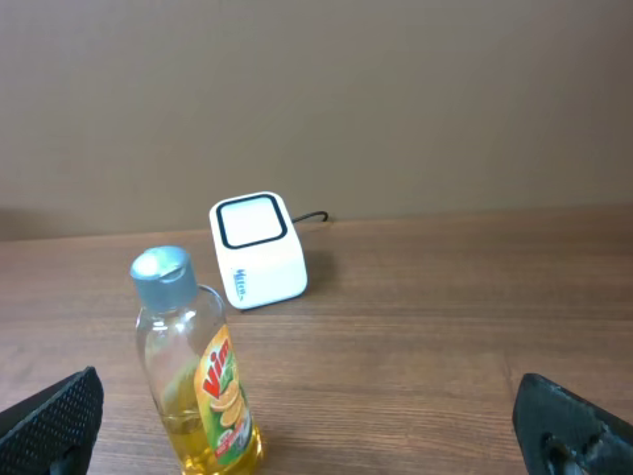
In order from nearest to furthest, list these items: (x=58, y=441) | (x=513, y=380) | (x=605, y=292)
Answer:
(x=58, y=441), (x=513, y=380), (x=605, y=292)

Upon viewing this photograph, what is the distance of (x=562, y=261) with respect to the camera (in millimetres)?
468

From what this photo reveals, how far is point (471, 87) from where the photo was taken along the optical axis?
0.535m

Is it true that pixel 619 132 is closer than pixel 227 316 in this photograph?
No

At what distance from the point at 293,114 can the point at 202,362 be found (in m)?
0.422

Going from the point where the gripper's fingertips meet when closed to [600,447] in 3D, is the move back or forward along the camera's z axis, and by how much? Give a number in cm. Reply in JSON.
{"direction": "back", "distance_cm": 2.6}

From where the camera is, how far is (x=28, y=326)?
0.489 metres

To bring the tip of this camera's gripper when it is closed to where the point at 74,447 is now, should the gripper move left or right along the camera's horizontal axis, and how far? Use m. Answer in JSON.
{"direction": "left", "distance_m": 0.046}

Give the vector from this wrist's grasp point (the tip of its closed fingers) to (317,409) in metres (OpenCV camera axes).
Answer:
(0.003, 0.098, 0.234)

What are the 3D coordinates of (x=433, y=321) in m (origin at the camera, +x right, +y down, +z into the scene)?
(0.110, 0.079, 0.406)

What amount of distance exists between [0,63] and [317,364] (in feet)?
2.072

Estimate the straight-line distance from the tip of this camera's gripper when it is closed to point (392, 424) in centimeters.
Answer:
24.2

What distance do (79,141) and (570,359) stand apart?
0.690 metres

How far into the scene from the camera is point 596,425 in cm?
7.0

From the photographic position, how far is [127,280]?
0.563 meters

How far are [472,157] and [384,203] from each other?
0.134 metres

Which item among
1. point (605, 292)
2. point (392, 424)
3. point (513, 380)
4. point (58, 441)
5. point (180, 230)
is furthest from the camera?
point (180, 230)

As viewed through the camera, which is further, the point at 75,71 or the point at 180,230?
the point at 180,230

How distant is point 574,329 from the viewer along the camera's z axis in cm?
37.3

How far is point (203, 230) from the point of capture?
2.239ft

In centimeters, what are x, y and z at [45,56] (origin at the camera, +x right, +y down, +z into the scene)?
(-38.4, -25.7, 59.2)

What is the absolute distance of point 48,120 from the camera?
2.097 ft

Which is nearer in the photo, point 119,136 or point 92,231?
point 119,136

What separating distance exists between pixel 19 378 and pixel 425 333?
0.392 m

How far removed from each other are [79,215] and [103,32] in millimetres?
304

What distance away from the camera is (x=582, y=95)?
521mm

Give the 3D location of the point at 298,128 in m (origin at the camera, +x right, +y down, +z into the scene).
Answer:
(-0.025, -0.150, 0.591)
